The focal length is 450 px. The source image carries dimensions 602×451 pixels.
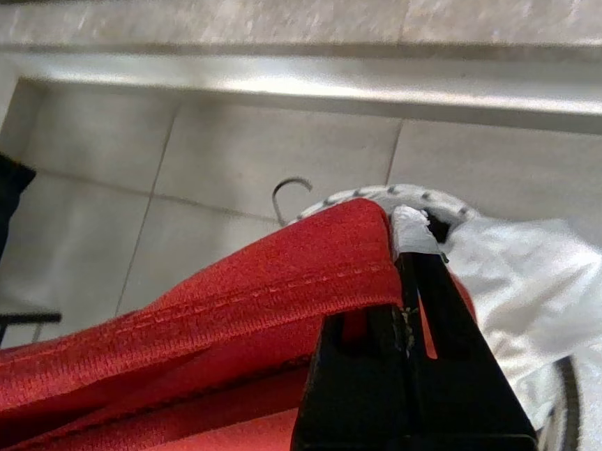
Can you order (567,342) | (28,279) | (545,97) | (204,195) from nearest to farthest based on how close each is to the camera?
(567,342)
(545,97)
(204,195)
(28,279)

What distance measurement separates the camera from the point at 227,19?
0.738 meters

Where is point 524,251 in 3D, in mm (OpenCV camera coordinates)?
(185, 22, 354)

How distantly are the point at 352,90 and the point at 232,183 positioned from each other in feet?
1.190

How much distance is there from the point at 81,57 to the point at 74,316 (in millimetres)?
638

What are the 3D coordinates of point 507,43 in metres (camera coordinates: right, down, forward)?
(0.240, -0.212, 0.504)

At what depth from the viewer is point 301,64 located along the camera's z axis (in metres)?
0.735

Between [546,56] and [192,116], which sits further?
[192,116]

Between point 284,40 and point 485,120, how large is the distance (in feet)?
1.153

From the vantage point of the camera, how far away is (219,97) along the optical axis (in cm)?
106.1

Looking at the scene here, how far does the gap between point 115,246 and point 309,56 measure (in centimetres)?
76.3

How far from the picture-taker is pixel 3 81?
4.448 feet

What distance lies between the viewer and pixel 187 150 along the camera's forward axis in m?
1.127

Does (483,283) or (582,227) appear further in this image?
(582,227)

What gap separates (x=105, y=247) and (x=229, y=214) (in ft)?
1.312

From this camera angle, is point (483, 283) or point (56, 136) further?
point (56, 136)

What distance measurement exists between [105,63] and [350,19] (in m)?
0.671

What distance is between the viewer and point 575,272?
339 mm

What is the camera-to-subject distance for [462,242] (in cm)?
37.8

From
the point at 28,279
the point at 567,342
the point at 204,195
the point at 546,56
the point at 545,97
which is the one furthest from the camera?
the point at 28,279

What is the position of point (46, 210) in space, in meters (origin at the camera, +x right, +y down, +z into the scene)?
(-0.721, -0.041, 1.366)

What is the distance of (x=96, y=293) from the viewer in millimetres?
1197

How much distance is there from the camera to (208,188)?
42.10 inches
